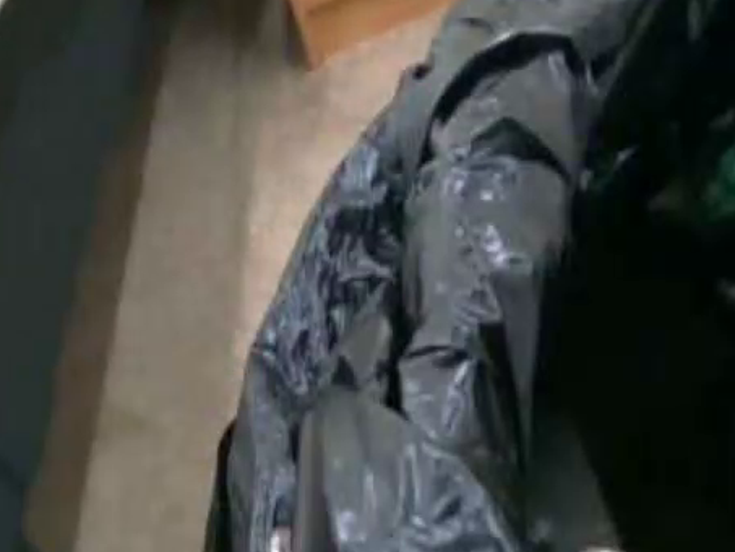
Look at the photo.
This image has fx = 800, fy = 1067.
> How much more distant from the viewpoint is the spot at pixel column 443, row 137 than the black bag located at column 484, row 345? Reply in plain English.
The spot at pixel column 443, row 137 is farther from the camera than the black bag located at column 484, row 345 by 0.024 m.
> Is the spot at pixel column 422, row 346 located more distant from the camera compared to the spot at pixel column 320, row 111? True or false?
False
> Does the camera see the spot at pixel column 373, row 345 from a shorter distance than the spot at pixel column 391, row 163? True or false?
True
> distance the spot at pixel column 373, row 345 and the black bag located at column 484, row 345
Reply in plain English.
The spot at pixel column 373, row 345 and the black bag located at column 484, row 345 are 0.020 m apart.
